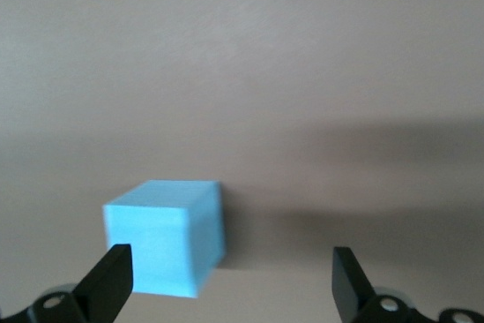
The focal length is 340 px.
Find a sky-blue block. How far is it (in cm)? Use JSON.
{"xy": [170, 220], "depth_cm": 20.5}
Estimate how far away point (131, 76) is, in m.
0.26
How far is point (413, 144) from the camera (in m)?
0.23
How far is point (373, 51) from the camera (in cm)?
22.3
